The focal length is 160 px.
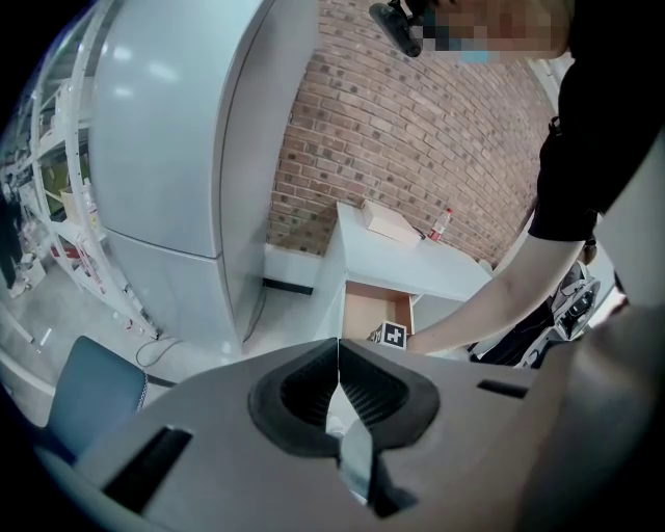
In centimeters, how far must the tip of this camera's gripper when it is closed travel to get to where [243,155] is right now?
47.6

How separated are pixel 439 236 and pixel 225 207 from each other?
96.0 cm

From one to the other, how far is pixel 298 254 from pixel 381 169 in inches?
28.80

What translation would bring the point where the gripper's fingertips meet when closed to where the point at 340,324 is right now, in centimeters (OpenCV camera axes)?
(0.5, 13.7, 36.0)

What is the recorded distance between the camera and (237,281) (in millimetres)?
547

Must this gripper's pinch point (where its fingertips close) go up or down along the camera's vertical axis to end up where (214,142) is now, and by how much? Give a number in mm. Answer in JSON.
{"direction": "up", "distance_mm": 268}

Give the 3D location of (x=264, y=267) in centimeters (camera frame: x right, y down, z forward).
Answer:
(-51.3, 2.7, 106.6)

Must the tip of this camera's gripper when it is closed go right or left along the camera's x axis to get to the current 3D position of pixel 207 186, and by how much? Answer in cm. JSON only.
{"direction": "left", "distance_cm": 25.6}

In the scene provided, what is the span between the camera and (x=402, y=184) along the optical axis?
835mm

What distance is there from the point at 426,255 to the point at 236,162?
0.837 meters

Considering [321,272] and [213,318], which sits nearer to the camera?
[213,318]

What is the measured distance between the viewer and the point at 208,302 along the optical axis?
42.8cm

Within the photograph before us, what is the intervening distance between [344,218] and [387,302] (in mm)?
414

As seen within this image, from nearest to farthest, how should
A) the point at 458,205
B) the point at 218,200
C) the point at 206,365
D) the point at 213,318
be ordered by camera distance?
1. the point at 218,200
2. the point at 213,318
3. the point at 206,365
4. the point at 458,205

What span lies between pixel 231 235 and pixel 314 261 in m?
0.695

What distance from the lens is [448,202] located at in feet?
2.970

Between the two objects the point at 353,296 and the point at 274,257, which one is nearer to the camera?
the point at 353,296

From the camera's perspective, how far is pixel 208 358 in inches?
26.28

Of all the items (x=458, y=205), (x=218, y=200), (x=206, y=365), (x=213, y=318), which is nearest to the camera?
(x=218, y=200)

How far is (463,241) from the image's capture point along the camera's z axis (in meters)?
1.113

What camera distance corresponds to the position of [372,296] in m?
0.635

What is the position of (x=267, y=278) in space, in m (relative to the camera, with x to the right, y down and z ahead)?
(-0.515, 0.114, 1.120)

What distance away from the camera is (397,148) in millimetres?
710

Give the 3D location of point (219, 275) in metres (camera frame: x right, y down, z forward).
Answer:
(-0.321, 0.033, 0.375)

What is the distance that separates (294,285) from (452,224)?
1.289 metres

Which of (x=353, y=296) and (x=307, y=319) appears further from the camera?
(x=307, y=319)

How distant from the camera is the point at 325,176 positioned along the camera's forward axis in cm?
78.8
